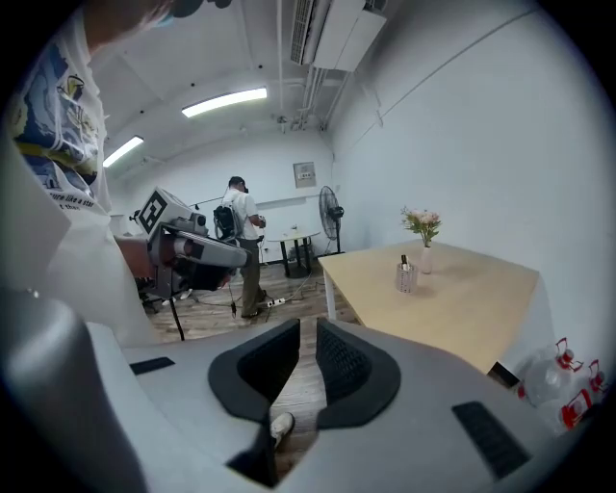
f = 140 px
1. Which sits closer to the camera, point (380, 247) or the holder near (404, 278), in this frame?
Going with the holder near (404, 278).
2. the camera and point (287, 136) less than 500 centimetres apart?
yes
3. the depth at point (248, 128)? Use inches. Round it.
Maybe 101 inches.
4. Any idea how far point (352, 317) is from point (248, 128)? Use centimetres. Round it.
I get 396 centimetres.
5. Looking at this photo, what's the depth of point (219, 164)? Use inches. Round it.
Close to 109 inches.
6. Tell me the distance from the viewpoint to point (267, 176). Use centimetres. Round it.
Somewhere near 302 centimetres.
